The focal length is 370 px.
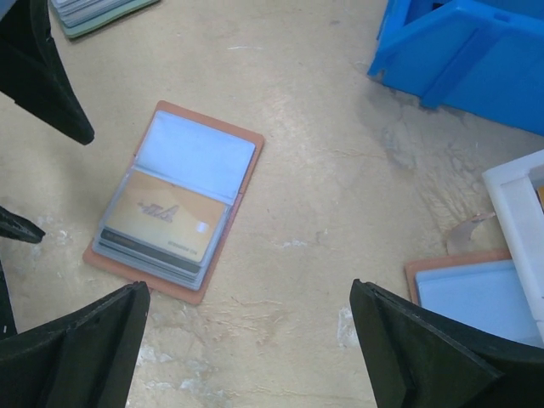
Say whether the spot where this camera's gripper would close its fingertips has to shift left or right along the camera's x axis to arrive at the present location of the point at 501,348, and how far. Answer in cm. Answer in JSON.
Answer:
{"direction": "right", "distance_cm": 5.5}

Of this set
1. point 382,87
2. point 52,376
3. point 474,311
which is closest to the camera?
point 52,376

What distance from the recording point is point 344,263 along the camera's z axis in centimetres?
31.2

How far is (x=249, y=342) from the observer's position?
11.37 inches

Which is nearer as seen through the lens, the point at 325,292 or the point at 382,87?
the point at 325,292

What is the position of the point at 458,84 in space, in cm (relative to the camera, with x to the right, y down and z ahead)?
(15.9, -10.2, 32.2)

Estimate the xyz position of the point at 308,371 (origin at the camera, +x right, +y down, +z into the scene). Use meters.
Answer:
(0.028, 0.130, 0.286)

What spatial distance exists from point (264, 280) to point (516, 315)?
19.9 centimetres

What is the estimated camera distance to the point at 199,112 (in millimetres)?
345

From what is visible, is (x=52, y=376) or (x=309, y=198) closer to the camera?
(x=52, y=376)

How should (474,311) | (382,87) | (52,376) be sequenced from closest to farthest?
(52,376), (474,311), (382,87)

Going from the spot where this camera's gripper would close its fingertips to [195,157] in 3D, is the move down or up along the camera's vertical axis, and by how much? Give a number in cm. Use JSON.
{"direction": "up", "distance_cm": 6.9}

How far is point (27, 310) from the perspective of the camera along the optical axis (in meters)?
0.285

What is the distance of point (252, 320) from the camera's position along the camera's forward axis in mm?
294

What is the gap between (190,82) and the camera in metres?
0.354

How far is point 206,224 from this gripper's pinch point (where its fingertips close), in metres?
0.157

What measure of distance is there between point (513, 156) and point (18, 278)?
0.450 metres

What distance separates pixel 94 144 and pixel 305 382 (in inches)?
10.71

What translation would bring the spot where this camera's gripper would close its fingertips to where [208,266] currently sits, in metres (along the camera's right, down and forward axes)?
(-0.044, 0.024, 0.156)

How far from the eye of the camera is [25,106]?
0.241 metres

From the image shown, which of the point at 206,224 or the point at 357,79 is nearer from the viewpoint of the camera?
the point at 206,224

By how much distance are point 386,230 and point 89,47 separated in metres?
0.335

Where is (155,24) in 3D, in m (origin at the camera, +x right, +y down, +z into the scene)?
(-0.119, -0.183, 0.371)

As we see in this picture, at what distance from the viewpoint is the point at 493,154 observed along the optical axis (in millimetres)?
350

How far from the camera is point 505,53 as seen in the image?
274 mm

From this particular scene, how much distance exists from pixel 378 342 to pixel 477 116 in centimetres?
31.8

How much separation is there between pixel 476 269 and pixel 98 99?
366 millimetres
